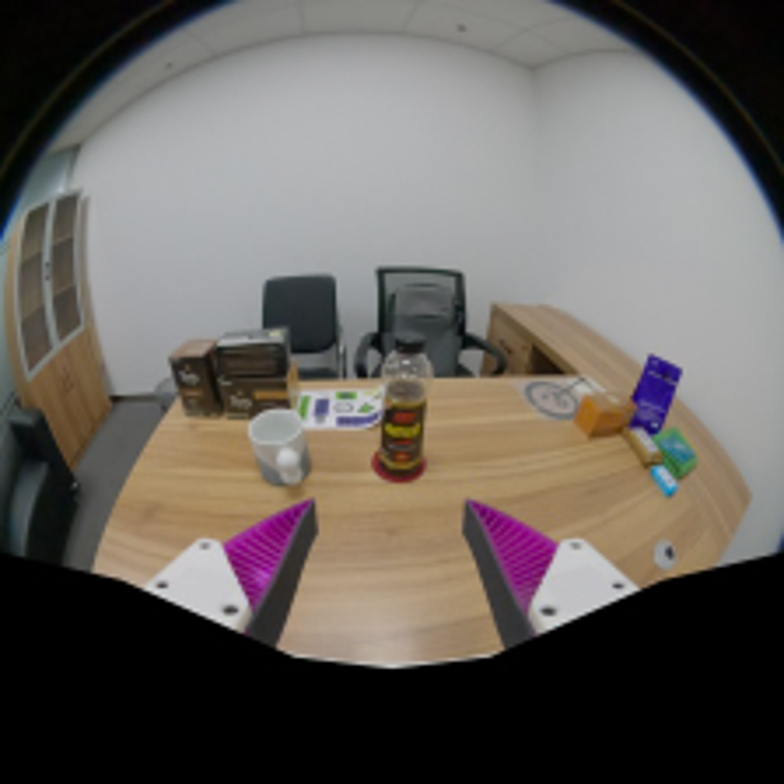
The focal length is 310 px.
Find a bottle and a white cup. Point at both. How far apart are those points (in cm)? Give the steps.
Bottle: at (407, 372), depth ≈ 39.2 cm
White cup: at (278, 456), depth ≈ 40.5 cm
Difference in the image plane ≈ 21.6 cm
Depth difference = 40.5 − 39.2 = 1.3 cm
Straight-line distance = √(difference in the image plane² + depth difference²) = √(21.6² + 1.3²) = 21.6 cm
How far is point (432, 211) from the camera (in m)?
1.49
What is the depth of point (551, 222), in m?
1.50
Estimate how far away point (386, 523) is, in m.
0.41
